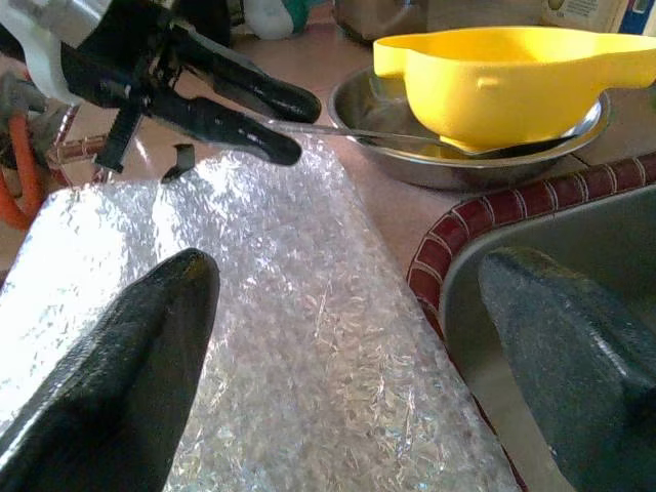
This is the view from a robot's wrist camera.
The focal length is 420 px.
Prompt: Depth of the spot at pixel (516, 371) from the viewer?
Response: 8.5 cm

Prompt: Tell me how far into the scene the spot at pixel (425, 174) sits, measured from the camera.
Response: 21.9 cm

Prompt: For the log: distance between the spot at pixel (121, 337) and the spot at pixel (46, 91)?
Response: 18.2 cm

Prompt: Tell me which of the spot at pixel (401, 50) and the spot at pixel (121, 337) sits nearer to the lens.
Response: The spot at pixel (121, 337)

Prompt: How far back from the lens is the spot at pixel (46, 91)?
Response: 19.1 cm

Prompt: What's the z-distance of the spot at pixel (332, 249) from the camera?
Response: 18.0 cm

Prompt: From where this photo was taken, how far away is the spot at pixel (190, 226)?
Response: 20.3 cm

